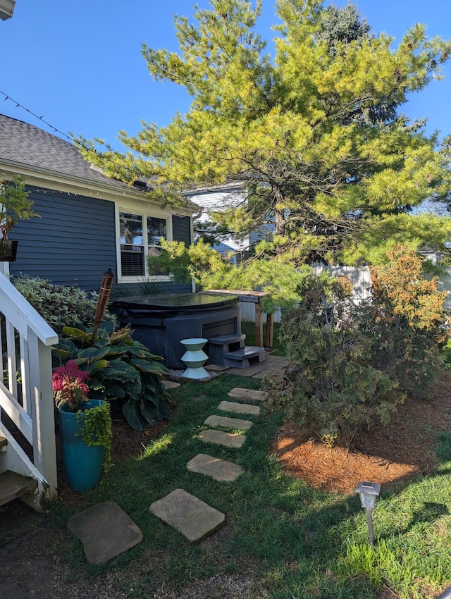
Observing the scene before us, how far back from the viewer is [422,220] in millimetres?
6656

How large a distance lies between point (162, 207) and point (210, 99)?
2495 millimetres

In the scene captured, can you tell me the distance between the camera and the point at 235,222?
831 cm

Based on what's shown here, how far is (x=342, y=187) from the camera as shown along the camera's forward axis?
272 inches

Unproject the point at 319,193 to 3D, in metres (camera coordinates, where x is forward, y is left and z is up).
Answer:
(6.80, -1.77, 2.00)

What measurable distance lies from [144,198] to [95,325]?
18.0ft

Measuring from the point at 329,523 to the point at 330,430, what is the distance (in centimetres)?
69

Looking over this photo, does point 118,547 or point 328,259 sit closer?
point 118,547

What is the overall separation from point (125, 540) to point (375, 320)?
8.81ft

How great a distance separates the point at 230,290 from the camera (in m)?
7.27

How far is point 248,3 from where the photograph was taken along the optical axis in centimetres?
665

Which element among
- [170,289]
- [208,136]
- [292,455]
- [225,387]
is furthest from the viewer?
[170,289]

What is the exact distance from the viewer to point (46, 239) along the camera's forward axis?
22.0ft

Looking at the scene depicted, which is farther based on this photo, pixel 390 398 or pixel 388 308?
pixel 388 308

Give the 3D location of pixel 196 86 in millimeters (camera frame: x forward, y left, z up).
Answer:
(7234, 586, 4273)

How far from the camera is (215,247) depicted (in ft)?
43.2

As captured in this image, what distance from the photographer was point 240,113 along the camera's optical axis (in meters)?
7.27

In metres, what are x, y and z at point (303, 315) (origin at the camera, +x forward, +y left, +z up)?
(2.96, -0.64, -0.13)

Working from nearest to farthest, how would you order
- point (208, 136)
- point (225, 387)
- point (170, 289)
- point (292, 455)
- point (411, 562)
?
point (411, 562) → point (292, 455) → point (225, 387) → point (208, 136) → point (170, 289)

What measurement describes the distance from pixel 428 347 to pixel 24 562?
12.1ft

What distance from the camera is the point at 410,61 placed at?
6.21m

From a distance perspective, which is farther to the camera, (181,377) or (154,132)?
(154,132)

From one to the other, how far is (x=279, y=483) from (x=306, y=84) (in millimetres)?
6990
